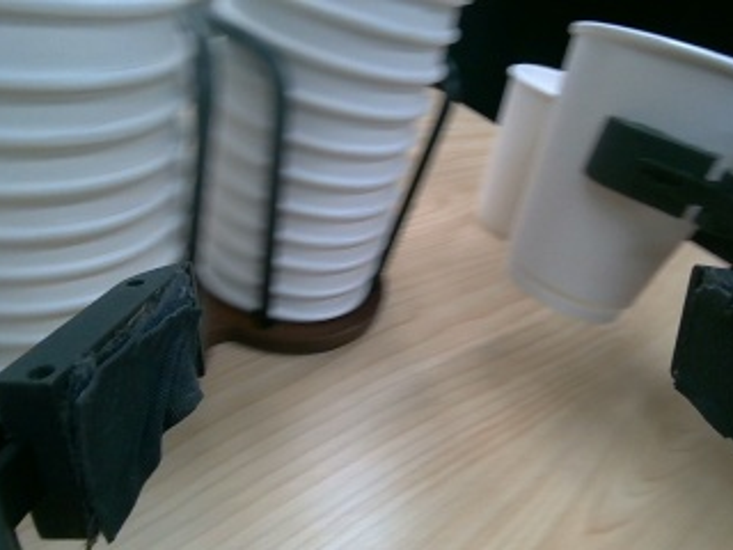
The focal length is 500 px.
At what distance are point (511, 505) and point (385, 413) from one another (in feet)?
0.204

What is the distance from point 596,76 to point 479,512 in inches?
6.65

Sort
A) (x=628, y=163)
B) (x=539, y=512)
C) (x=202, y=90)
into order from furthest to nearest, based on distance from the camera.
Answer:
(x=539, y=512), (x=628, y=163), (x=202, y=90)

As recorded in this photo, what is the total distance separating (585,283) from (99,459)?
0.630ft

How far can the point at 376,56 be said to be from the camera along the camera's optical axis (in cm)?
16.3

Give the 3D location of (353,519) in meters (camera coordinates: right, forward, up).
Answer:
(-0.004, 0.177, -0.087)

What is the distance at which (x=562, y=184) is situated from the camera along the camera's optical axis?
198 mm

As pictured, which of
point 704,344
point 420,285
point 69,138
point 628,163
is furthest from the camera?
point 420,285

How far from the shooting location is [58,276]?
0.139 m

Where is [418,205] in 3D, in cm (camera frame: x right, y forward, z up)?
(4.0, 38.0, 5.4)

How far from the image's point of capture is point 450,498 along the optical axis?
191 millimetres

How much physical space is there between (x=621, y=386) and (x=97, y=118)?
0.271 m

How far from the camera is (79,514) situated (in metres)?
0.064

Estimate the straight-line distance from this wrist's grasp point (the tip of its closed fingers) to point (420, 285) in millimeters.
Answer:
186

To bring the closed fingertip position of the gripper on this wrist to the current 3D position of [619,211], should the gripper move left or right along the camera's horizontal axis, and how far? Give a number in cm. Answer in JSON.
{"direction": "right", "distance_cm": 8.3}

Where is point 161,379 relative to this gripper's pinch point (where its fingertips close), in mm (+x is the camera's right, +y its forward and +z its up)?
(-46, -34, -9)

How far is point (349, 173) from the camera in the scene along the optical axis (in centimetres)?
19.0

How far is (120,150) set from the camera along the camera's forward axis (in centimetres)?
12.9

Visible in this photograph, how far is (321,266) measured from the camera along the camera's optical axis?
8.42 inches

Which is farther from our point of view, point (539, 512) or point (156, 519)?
point (539, 512)

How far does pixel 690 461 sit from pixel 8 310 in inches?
11.23

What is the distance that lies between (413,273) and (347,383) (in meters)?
0.102

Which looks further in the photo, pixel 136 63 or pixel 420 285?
pixel 420 285

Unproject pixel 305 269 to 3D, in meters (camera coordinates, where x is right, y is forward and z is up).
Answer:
(-0.025, 0.212, 0.002)

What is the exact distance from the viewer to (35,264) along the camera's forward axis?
13.4 centimetres

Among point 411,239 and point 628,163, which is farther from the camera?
point 411,239

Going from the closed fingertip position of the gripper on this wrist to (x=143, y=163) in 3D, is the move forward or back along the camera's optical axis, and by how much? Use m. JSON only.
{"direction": "forward", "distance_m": 0.024}
